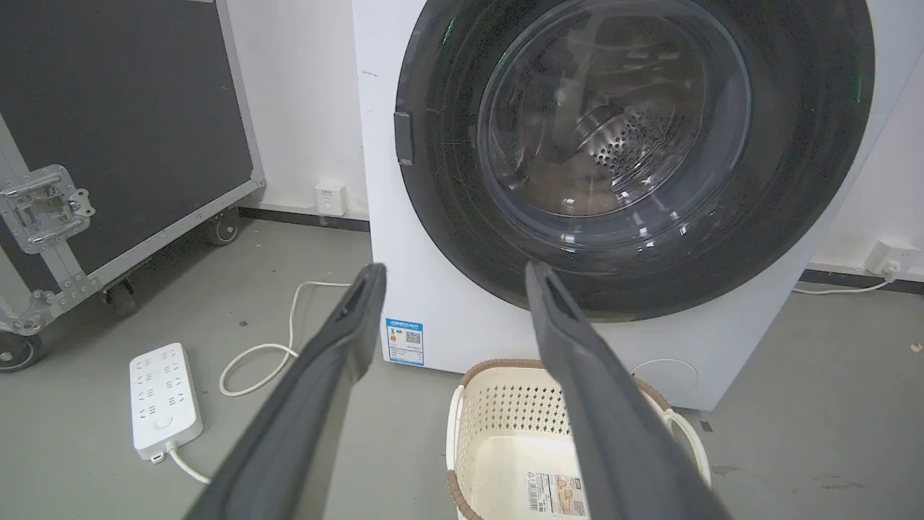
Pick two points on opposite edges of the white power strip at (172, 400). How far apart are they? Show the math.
Real span ≈ 10.6 cm
Endpoints: (132, 410), (195, 396)
Apparent span = sqrt((195 - 132)^2 + (410 - 396)^2) = 65 px
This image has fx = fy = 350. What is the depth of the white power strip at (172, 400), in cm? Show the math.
Depth = focal length * real span / apparent span = 350 * 10.6 / 65 = 57.1 cm
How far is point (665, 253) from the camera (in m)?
0.448
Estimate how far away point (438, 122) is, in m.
0.427
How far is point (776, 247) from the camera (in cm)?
39.7
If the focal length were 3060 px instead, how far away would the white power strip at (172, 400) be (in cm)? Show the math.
Depth = focal length * real span / apparent span = 3060 * 10.6 / 65 = 499.0 cm
